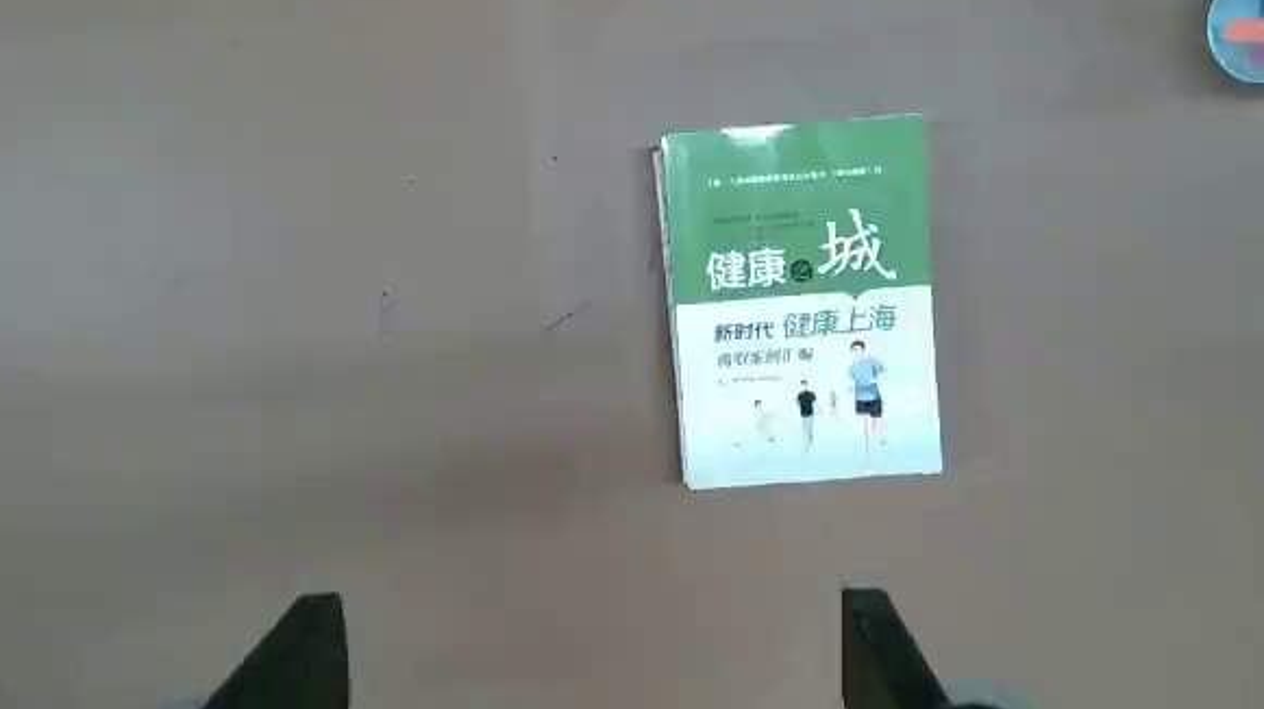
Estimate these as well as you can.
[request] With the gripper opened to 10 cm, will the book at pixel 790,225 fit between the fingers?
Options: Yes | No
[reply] No
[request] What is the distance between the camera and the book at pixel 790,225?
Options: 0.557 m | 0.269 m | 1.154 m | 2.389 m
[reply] 0.557 m
